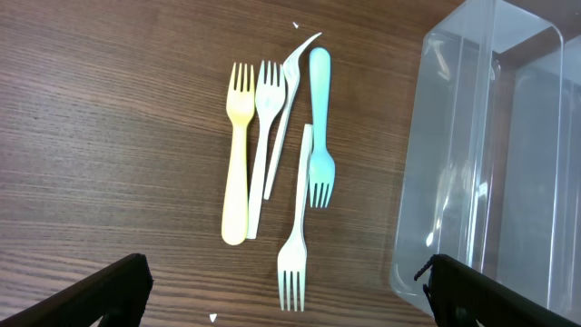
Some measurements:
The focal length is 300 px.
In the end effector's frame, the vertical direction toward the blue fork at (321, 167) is down.
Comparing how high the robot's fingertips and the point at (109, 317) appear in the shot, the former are higher.
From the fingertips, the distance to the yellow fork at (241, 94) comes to 8.0 inches.
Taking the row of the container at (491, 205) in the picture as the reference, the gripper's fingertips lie below it.
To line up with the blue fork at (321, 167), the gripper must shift right.
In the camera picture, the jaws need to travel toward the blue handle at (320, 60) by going up.
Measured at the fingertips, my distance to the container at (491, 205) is 13.1 inches.
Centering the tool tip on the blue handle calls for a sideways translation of 1.1 inches to the right.
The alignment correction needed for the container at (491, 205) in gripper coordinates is 9.1 inches to the right and 4.6 inches down.
